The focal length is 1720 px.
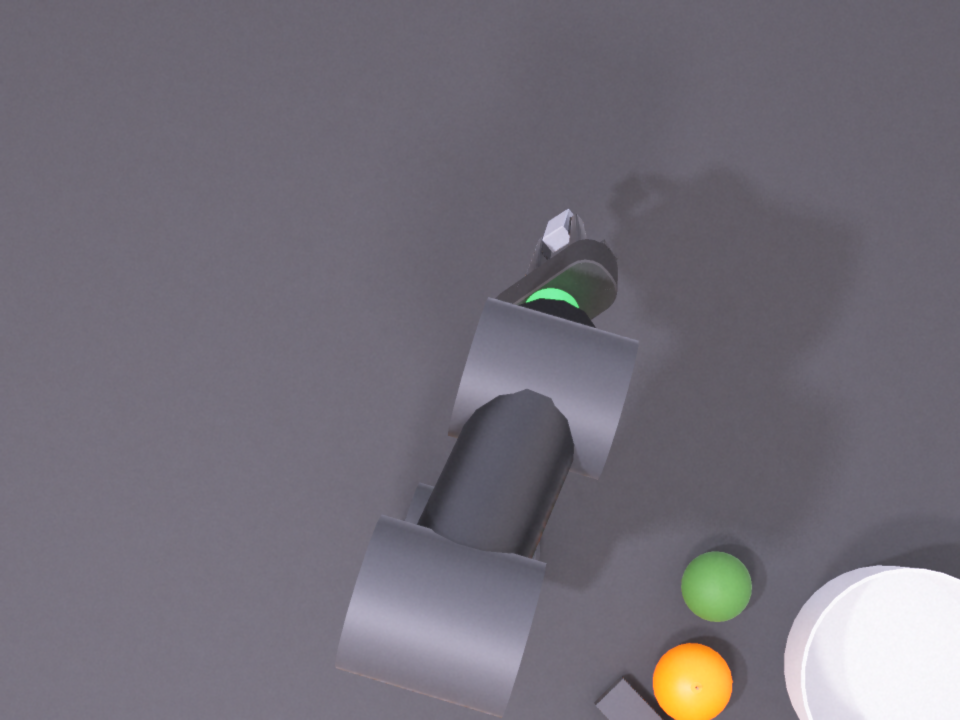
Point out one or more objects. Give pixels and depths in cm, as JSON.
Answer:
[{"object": "ball", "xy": [716, 586], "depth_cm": 160.2}]

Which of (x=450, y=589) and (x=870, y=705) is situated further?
(x=870, y=705)

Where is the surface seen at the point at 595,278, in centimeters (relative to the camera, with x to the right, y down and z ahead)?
(9.0, -6.4, 133.9)

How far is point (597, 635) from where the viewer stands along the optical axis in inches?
65.62

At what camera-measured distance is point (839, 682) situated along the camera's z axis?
1656 millimetres

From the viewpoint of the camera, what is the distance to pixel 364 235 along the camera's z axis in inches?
66.85

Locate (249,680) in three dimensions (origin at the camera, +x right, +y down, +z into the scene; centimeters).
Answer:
(-22.4, 31.2, 166.9)

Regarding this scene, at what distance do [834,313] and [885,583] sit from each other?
267 mm

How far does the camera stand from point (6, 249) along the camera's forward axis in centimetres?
170.3

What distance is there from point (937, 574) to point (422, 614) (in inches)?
25.90

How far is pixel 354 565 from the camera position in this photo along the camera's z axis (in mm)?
1675

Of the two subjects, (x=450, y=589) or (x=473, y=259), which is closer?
(x=450, y=589)

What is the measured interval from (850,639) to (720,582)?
0.158m

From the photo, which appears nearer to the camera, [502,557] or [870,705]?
[502,557]

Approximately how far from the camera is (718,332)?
168.6 centimetres

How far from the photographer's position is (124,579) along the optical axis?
1678 mm

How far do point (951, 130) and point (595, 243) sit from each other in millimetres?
516

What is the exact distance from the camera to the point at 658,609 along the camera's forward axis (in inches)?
65.65
